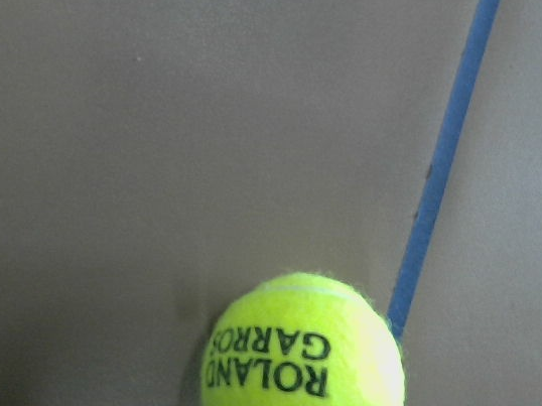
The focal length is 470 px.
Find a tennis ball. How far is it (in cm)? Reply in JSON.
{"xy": [300, 341], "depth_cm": 13.9}
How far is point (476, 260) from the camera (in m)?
0.216
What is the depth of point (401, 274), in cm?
20.7
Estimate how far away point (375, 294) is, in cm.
20.4
